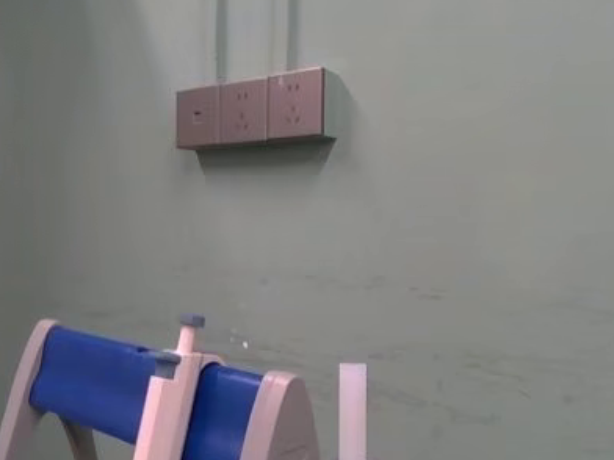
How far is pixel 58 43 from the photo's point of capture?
116.6 centimetres

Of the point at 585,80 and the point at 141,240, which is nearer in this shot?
the point at 585,80

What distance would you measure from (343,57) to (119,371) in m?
0.51

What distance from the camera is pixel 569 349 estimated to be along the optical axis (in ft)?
2.12

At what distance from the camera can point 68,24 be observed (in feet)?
3.77

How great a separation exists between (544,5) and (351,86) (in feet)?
0.80

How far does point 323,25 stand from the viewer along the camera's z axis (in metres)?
0.83

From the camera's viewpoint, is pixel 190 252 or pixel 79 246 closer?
pixel 190 252

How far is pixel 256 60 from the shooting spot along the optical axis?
2.930ft

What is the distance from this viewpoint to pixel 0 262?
1.28 metres

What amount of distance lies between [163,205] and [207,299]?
175 mm

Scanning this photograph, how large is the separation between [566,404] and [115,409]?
463mm

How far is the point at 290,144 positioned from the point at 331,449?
41.6 cm

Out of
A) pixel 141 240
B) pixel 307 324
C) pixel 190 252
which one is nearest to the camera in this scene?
pixel 307 324

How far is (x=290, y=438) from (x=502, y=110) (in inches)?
18.55

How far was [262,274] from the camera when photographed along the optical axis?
2.886 ft

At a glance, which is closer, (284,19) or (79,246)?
(284,19)

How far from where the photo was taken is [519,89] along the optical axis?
0.68 metres

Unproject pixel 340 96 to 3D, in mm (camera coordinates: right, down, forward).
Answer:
(44, -174, 812)

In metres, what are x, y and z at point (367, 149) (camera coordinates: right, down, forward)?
(0.076, -0.102, 0.788)

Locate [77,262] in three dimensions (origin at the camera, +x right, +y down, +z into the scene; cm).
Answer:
(-41.9, 5.9, 112.6)

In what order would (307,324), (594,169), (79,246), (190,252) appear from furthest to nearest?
1. (79,246)
2. (190,252)
3. (307,324)
4. (594,169)

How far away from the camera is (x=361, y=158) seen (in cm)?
79.2
